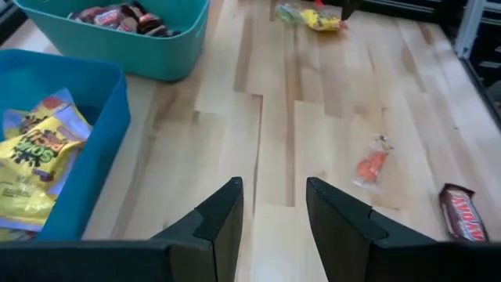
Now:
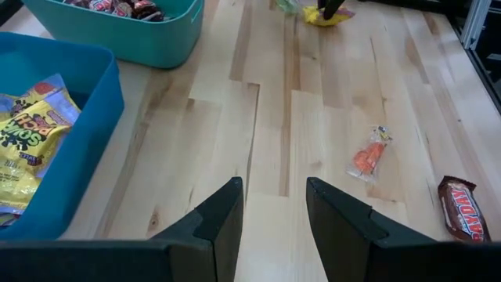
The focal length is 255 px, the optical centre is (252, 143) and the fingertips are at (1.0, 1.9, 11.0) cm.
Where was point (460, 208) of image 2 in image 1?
[461, 215]
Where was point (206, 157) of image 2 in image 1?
[213, 168]
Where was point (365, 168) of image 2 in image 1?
[368, 177]
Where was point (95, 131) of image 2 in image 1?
[105, 146]
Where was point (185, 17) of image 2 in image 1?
[190, 33]
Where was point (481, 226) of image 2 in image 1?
[481, 233]
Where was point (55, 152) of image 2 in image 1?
[67, 168]
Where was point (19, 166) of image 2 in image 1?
[31, 182]
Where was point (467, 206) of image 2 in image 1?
[468, 213]
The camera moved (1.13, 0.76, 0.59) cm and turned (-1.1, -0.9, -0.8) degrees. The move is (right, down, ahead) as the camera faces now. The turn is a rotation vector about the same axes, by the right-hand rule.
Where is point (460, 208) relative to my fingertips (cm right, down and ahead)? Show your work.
Match in image 1: (461, 215)
Lens distortion: small
Without the rotation = (461, 215) rotated by (1.1, 0.9, 0.8) degrees = (466, 214)
Shift in x = 466 - 460 = 6 px, too small to triangulate
Depth by eye ≈ 25.8 cm
Right of the camera ≈ 21.4 cm
Down from the camera ≈ 6.7 cm
Offset = (right, down, depth) - fingertips = (21.4, 6.7, 25.8) - (1.0, 1.9, 11.0) = (20.4, 4.8, 14.8) cm
Would closing now pinch that exact spot? no
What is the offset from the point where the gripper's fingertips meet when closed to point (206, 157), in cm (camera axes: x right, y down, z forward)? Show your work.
Match in image 1: (213, 168)
Lens distortion: small
Without the rotation = (213, 168) rotated by (1.1, 0.9, 0.8) degrees = (217, 162)
Shift in x = 217 - 206 = 11 px
Pixels from centre = 217 - 252 = -35 px
Depth = (focal length × move right - pixels from centre × move ahead) / shift = (255 × 1.13 - (-35) × 0.59) / 11 = (288.15 - (-20.65)) / 11 = 308.8 / 11 = 28.1 cm
Right of the camera = (x - centre x) × depth / focal length = (206 - 252) × 28.1 / 255 = -5.1 cm
Down from the camera = (y - centre y) × depth / focal length = (157 - 143) × 28.1 / 255 = 1.5 cm
Offset = (right, down, depth) - fingertips = (-5.1, 1.5, 28.1) - (1.0, 1.9, 11.0) = (-6.1, -0.4, 17.1) cm
Would closing now pinch that exact spot? no
